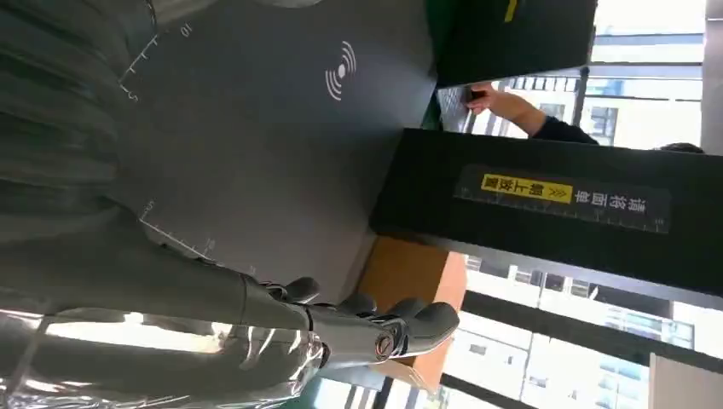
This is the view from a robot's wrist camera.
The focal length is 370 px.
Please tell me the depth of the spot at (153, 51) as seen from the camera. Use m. Estimated at 0.189 metres.
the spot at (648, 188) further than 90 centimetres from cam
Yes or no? No.
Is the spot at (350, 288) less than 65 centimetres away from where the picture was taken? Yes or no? Yes.
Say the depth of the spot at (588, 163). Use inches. Close to 15.4 inches.
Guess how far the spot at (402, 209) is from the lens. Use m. I'd estimate 0.441 metres.
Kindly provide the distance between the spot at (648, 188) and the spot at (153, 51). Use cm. Looks like 42.9 centimetres.
